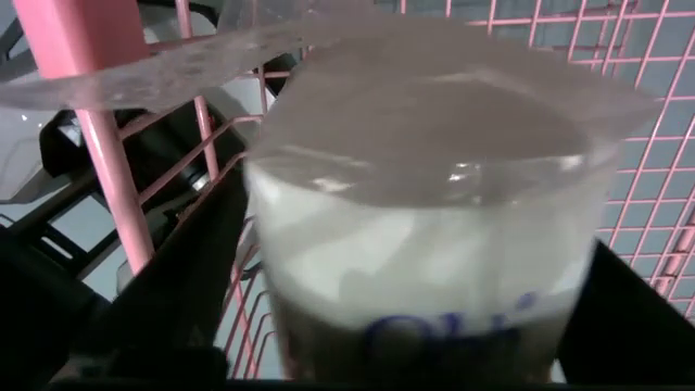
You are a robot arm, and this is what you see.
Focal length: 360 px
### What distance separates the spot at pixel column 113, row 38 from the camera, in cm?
approx. 10 centimeters

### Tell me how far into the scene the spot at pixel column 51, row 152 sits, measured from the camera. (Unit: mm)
approx. 620 millimeters

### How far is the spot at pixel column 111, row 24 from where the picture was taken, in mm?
approx. 99 millimeters

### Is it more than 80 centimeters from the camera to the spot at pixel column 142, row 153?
no

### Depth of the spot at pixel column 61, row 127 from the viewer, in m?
approx. 0.61 meters

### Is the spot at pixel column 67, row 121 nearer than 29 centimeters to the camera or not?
no

